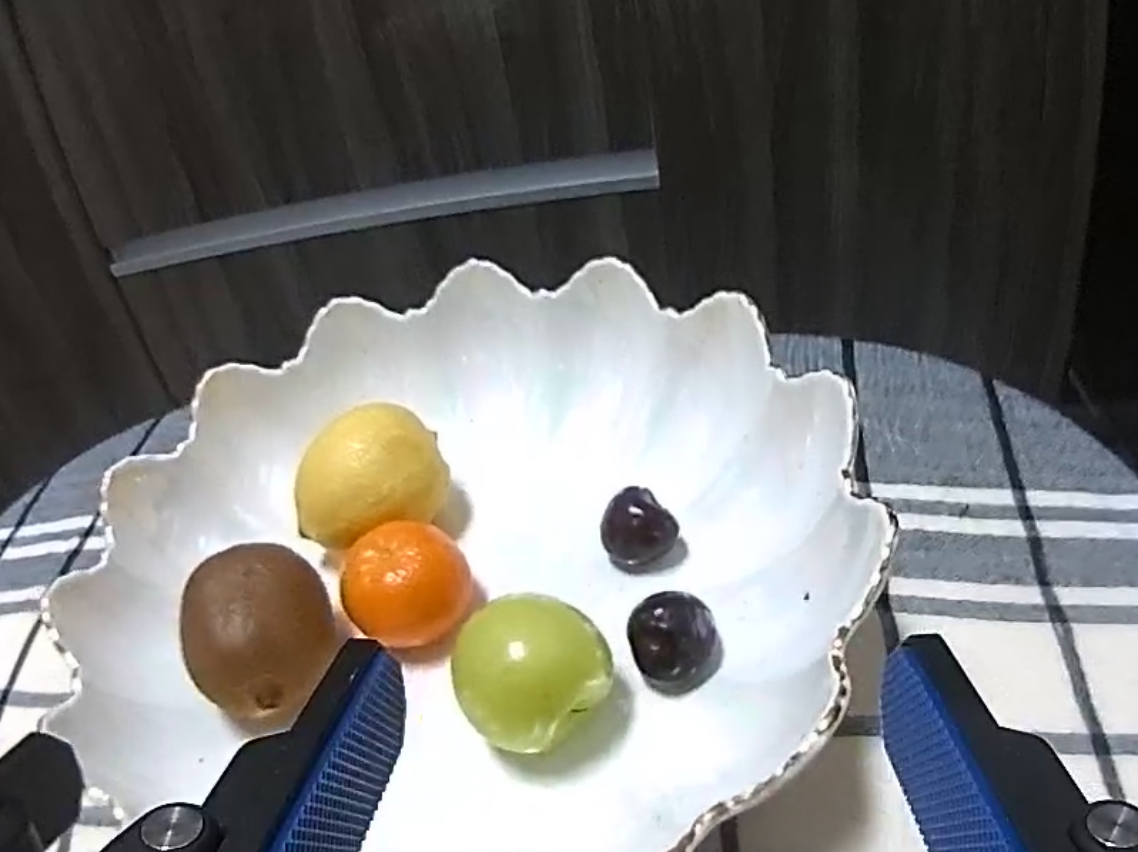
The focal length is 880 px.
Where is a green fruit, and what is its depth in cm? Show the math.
Position in the image: (528, 656)
Edge pixels: (474, 614), (578, 721)
Size in pixels = √((578 − 474)² + (721 − 614)²) = 149 px
Actual size ≈ 4.3 cm
Distance = focal length × actual size ÷ size in pixels = 880 × 4.3 ÷ 149 = 25.4 cm
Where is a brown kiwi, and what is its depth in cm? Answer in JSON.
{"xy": [258, 617], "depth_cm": 26.2}
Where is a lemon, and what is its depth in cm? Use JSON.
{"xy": [370, 469], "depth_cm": 30.7}
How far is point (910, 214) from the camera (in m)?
0.783
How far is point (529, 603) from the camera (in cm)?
24.8
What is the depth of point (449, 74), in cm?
70.0
